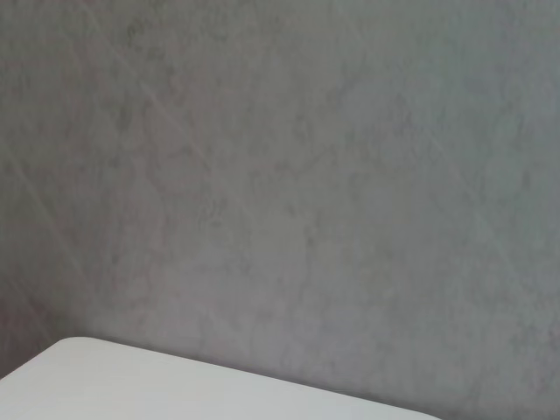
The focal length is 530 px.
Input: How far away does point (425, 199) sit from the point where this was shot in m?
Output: 0.534
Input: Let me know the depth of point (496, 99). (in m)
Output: 0.517
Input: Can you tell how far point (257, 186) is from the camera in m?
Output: 0.552
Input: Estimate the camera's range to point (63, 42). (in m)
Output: 0.557
